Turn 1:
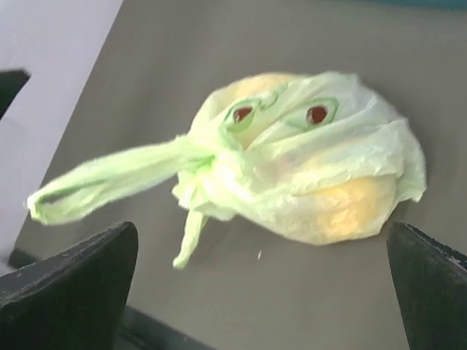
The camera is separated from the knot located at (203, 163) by 14.8 inches.
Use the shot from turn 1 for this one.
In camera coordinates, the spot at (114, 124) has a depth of 30.8 inches.
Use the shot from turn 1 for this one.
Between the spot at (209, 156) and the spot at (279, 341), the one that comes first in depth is the spot at (209, 156).
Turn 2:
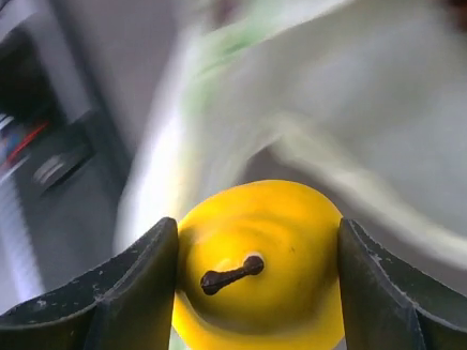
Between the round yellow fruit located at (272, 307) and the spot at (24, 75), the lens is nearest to the round yellow fruit located at (272, 307).
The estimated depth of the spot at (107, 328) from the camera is 2.9 inches.
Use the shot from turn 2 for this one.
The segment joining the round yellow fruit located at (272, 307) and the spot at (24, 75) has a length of 16.4 inches.
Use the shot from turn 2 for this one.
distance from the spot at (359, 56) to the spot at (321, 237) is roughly 8.5 inches
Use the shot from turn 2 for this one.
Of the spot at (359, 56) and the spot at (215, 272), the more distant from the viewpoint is the spot at (359, 56).
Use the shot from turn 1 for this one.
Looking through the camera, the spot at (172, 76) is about 28.7 inches away.
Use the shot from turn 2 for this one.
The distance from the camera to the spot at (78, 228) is 15.9 inches.
